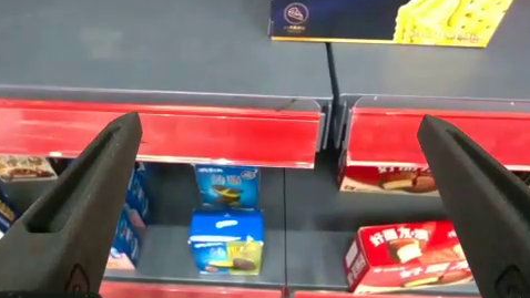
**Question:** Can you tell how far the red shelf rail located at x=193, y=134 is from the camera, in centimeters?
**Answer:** Somewhere near 23.8 cm.

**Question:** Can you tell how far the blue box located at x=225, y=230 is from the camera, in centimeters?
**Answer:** Somewhere near 47.1 cm.

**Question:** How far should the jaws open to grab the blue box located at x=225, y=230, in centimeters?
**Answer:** Somewhere near 9.6 cm.

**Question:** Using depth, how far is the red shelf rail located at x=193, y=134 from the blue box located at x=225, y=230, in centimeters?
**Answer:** About 26.5 cm.

